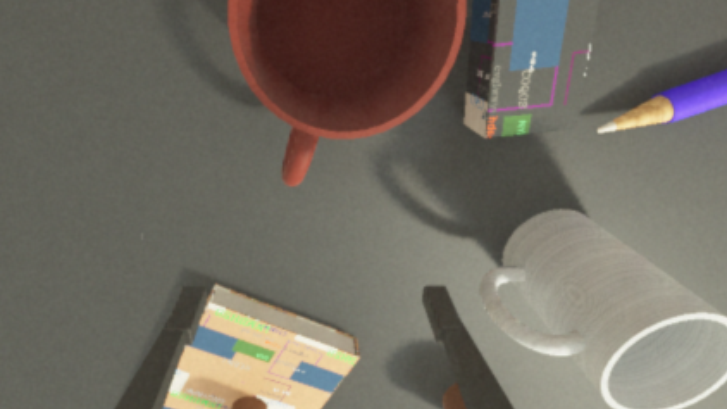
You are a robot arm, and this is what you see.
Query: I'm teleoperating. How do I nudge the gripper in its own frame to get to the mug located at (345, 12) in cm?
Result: right by 1.7 cm, up by 9.3 cm, forward by 11.1 cm
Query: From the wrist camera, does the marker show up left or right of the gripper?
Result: right
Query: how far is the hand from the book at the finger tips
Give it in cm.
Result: around 17.2 cm
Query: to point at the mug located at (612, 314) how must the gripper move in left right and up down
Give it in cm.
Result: right by 14.6 cm, down by 3.9 cm
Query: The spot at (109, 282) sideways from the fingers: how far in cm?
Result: left by 14.4 cm
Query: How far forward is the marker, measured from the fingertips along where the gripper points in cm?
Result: around 10.4 cm
